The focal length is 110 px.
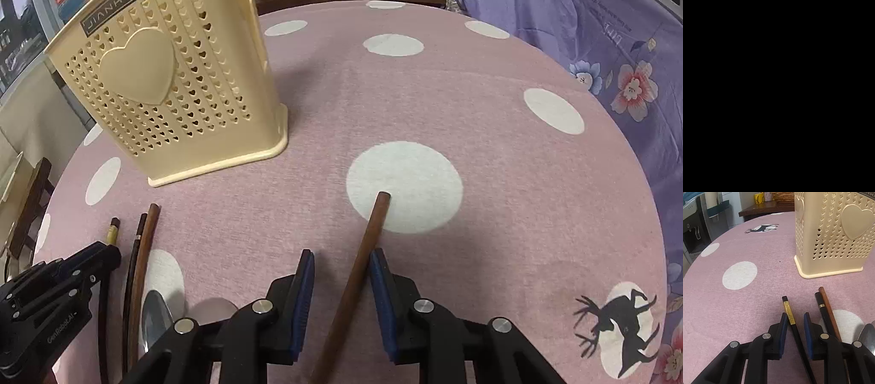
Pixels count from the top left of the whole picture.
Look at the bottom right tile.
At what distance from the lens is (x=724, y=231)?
2.370ft

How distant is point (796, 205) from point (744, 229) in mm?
273

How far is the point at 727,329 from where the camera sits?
12.7cm

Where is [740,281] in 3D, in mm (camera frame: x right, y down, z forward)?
(-65, -10, 175)

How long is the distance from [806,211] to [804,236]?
0.107 ft

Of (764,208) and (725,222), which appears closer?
(764,208)

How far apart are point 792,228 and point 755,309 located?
0.26m

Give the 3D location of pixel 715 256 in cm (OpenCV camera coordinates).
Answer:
(-17.0, -7.9, 23.9)

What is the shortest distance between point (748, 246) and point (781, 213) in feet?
1.01

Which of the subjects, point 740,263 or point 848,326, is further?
point 740,263

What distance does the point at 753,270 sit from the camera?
0.19 metres

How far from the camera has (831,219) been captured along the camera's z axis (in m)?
0.09

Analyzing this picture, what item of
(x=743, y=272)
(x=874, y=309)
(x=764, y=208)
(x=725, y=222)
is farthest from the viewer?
(x=725, y=222)

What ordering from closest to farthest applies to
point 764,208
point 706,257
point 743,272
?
1. point 743,272
2. point 706,257
3. point 764,208

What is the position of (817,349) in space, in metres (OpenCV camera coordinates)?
(0.025, 0.043, 0.063)

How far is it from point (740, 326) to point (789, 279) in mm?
100

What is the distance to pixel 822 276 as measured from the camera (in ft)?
0.53

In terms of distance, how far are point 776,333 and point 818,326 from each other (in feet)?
0.13

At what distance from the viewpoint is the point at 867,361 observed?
0.04 metres

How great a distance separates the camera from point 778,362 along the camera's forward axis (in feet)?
0.32

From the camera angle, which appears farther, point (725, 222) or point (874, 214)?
point (725, 222)

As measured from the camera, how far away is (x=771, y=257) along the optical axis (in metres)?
0.20

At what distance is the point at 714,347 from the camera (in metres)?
0.11
